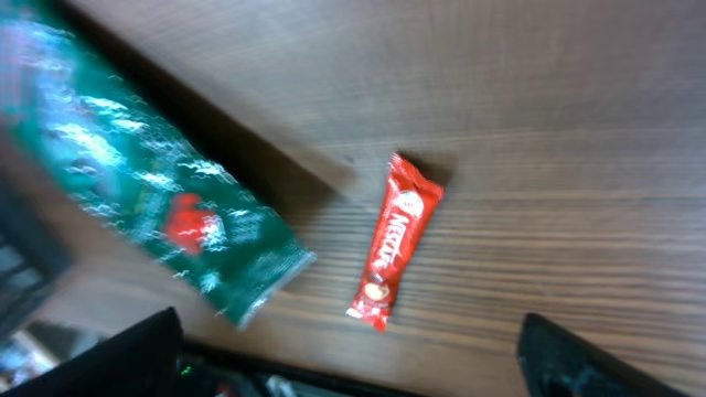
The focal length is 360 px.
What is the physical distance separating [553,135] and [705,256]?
9.6 cm

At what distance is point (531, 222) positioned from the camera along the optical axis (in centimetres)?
19.4

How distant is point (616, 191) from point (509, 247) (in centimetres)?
6.2

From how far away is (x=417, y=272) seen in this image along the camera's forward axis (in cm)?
25.0

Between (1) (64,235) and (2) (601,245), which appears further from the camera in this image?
(1) (64,235)

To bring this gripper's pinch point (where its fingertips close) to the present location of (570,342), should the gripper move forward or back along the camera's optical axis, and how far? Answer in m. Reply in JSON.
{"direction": "back", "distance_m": 0.021}

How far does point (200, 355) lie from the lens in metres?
0.46

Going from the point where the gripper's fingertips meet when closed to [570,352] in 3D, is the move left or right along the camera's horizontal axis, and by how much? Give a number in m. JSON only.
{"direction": "right", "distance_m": 0.046}

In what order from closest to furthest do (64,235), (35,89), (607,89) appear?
(607,89) → (35,89) → (64,235)

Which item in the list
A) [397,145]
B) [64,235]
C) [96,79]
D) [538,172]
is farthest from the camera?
[64,235]

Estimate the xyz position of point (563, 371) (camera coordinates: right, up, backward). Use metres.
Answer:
(0.045, -0.037, -0.075)

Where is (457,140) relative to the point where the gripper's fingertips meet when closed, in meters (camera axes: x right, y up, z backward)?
(0.055, 0.064, -0.089)

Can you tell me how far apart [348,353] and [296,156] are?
0.22 meters

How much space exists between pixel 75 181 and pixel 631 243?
1.217ft

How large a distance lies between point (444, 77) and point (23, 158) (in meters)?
0.43

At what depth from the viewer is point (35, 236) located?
0.44 m

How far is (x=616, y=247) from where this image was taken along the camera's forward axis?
18.5 centimetres

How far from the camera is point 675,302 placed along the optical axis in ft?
0.63

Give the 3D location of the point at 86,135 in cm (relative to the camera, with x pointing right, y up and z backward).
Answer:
(-18.2, 4.3, -24.5)

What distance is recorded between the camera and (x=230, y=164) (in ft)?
0.84

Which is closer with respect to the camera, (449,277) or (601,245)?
(601,245)

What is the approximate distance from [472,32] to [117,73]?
0.681 ft

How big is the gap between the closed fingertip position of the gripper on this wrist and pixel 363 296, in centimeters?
17.7

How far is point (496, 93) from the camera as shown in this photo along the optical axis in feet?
0.54

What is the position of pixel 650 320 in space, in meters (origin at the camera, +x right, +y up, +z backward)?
(0.172, -0.070, -0.203)

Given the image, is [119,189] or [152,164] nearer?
[152,164]

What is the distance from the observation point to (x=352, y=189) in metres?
0.23
